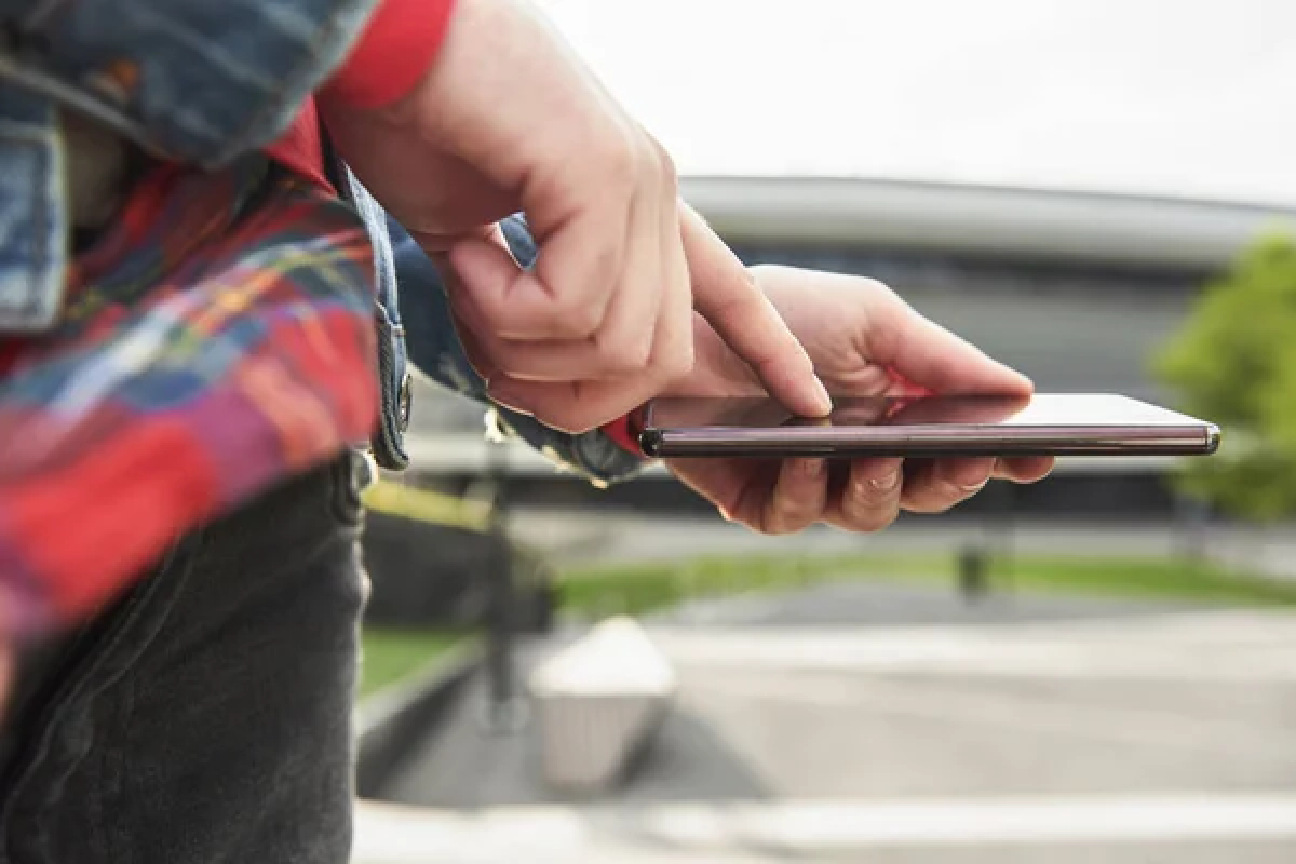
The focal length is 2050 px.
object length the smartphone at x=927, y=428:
15.2 cm
